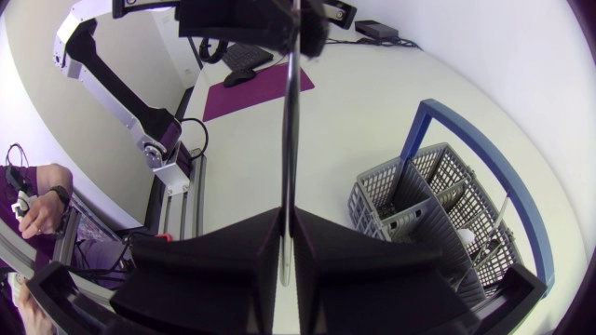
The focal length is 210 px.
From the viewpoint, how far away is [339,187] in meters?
0.36

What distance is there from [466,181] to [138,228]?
1.72 meters

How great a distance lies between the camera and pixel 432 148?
0.762ft

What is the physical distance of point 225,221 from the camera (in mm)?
357

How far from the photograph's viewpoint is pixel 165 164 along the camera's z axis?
1.141 feet

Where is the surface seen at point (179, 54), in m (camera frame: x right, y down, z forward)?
(-1.447, -1.348, 2.270)

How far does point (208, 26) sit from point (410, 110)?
1.695 feet

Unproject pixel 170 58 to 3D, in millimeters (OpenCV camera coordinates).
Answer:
(-1568, -1308, 2258)

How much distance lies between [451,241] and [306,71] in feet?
2.19

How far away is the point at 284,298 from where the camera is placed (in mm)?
253

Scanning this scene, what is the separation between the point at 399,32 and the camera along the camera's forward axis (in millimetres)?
809

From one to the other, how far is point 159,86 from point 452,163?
99.59 inches

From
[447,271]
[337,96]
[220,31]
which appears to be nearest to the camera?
[220,31]

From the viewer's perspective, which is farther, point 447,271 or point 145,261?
point 447,271

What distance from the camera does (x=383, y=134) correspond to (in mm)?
427

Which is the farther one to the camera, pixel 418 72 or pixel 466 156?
pixel 418 72

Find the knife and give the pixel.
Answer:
(290,112)

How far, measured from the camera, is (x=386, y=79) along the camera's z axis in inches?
22.70
